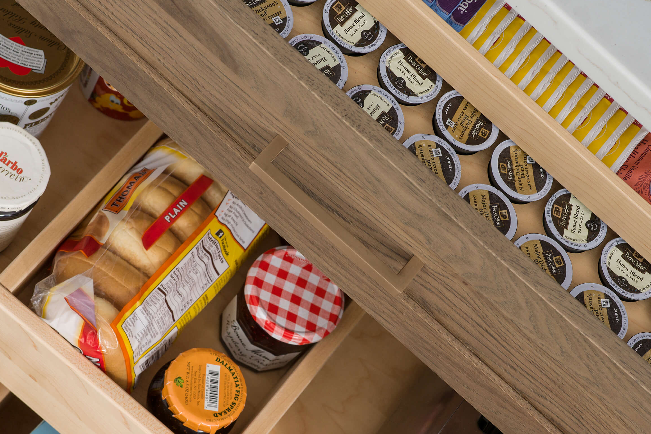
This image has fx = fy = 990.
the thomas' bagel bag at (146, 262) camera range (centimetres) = 77.8
